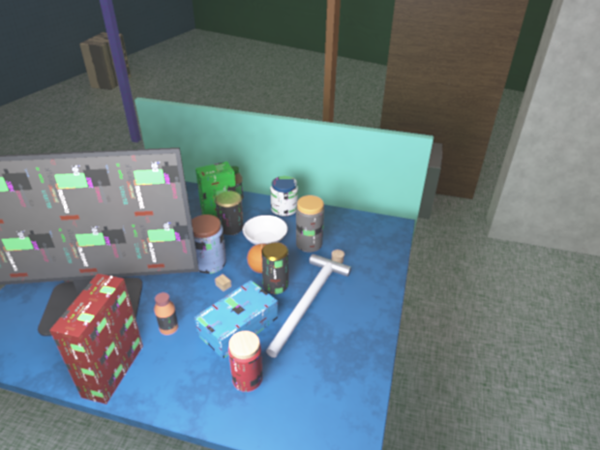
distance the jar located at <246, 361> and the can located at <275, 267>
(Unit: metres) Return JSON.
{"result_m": 0.28}

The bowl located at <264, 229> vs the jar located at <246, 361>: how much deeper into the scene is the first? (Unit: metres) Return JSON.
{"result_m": 0.48}

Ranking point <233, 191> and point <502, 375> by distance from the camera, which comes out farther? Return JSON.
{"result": "point <502, 375>"}

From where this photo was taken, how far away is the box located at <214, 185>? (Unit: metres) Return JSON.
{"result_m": 1.37}

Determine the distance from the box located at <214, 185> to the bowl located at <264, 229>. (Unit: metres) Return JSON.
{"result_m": 0.19}

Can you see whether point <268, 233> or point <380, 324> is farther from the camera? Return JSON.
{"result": "point <268, 233>"}

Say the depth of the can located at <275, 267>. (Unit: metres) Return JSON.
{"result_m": 1.17}

